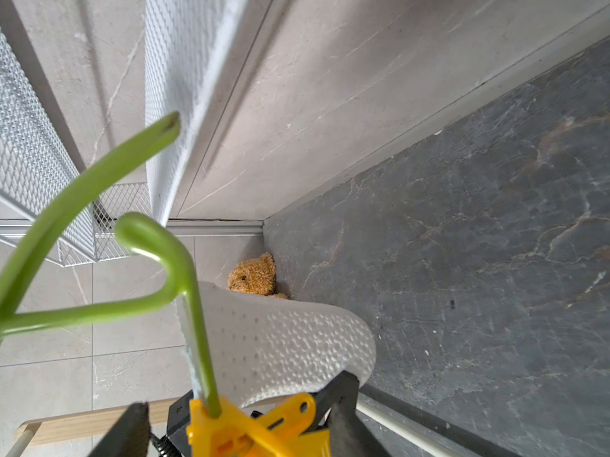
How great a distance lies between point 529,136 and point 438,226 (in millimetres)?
105

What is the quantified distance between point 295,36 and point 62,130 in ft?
0.890

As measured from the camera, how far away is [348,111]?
362 mm

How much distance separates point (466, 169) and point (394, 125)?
101mm

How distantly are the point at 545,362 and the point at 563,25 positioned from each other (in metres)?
0.240

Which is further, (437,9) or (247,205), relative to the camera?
(247,205)

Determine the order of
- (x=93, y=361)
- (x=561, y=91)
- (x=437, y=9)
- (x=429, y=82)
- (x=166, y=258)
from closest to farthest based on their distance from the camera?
1. (x=166, y=258)
2. (x=437, y=9)
3. (x=561, y=91)
4. (x=429, y=82)
5. (x=93, y=361)

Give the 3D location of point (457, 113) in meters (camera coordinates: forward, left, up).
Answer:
(0.351, -0.146, 0.106)

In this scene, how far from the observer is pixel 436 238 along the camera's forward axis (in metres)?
0.372

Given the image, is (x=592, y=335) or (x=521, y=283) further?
(x=521, y=283)

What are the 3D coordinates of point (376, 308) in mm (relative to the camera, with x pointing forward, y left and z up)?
(451, -92, -104)

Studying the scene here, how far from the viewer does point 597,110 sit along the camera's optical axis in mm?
266

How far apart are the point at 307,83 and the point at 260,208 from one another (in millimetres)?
435

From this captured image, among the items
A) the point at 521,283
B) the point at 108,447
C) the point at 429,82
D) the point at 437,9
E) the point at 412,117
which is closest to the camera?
the point at 108,447

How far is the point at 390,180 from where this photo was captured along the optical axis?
0.428 meters

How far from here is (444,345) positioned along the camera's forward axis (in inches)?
14.36

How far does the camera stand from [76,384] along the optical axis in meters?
0.602

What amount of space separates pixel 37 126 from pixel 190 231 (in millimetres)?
537

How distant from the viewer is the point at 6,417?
531 millimetres

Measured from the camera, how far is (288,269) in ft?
2.215

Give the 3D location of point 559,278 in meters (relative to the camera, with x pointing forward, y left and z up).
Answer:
(0.282, -0.190, -0.037)

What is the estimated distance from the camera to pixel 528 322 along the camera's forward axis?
0.300m

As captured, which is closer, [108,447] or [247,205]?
[108,447]
